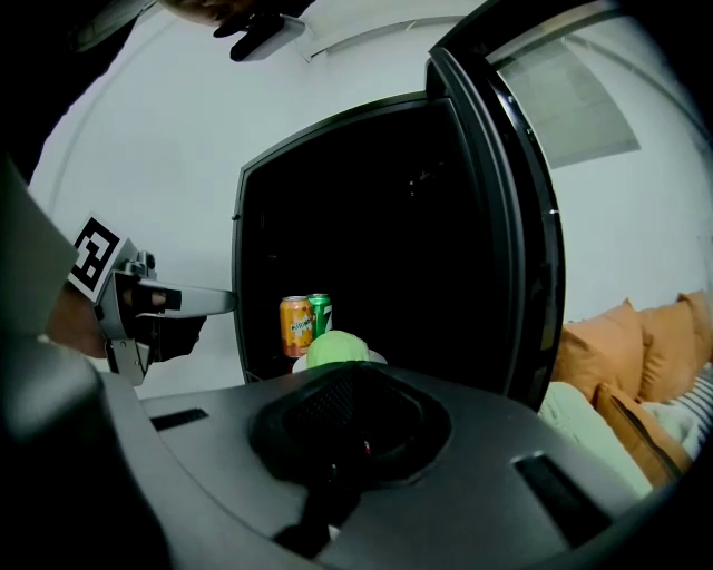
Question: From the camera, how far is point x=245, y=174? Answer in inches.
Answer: About 10.0 inches

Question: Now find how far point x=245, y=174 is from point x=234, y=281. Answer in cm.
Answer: About 20.5 centimeters

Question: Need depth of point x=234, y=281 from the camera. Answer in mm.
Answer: About 269 millimeters

